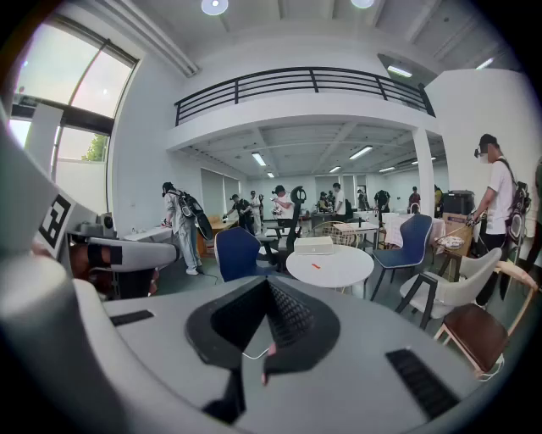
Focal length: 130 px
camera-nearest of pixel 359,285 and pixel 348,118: Pixel 359,285
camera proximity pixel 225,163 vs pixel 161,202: Pixel 161,202
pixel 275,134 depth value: 277 centimeters
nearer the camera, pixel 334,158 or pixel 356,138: Pixel 356,138
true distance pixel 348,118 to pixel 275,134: 167 centimeters
